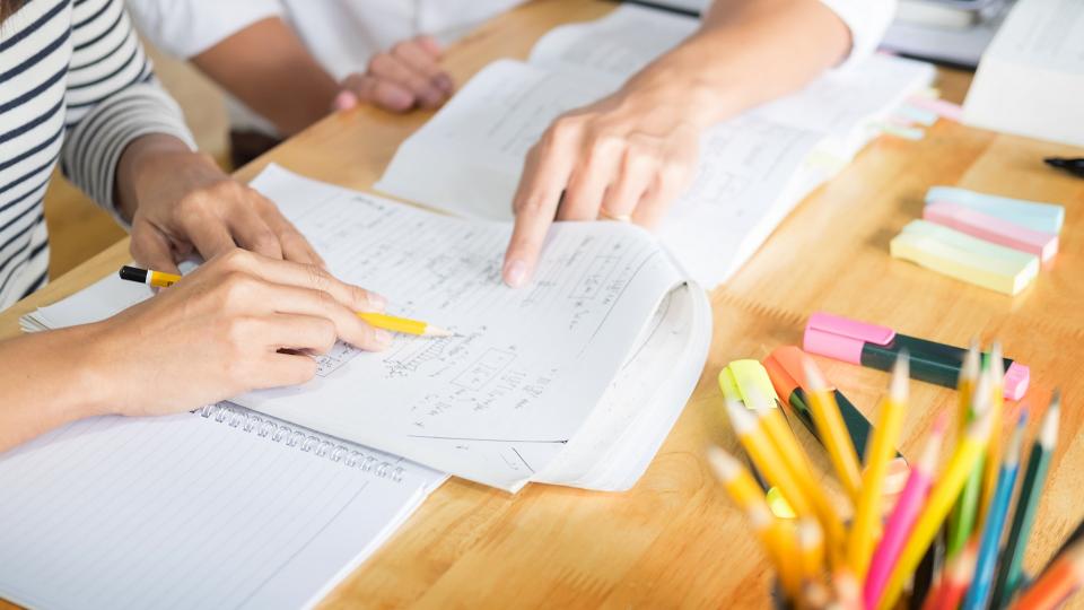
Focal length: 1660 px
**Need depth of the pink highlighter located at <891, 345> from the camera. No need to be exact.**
Around 0.86m

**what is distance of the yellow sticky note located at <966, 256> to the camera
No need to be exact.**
Around 0.94m

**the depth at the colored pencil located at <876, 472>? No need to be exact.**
Around 0.60m

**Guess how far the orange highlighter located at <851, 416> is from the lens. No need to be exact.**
Around 0.80m

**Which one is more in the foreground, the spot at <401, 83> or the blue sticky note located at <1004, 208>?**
The blue sticky note located at <1004, 208>

